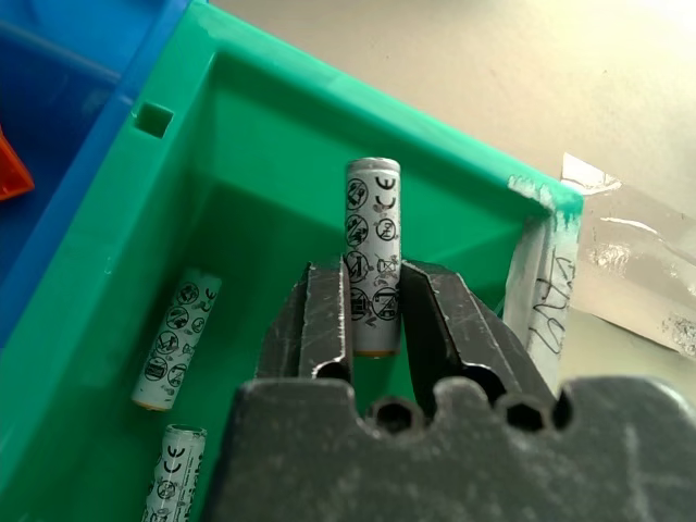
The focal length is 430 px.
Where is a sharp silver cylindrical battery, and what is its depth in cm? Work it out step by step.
Location: (179, 332)
Edge pixels: (148, 408), (204, 273)
Size in the image = sqrt((204 - 148)**2 + (408 - 273)**2) = 146 px
True size ~ 5.0 cm
Distance = focal length * true size / size in the image = 430 * 5.0 / 146 = 14.7 cm
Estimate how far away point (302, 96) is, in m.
0.11
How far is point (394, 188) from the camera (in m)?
0.10
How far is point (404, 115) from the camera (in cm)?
11.3
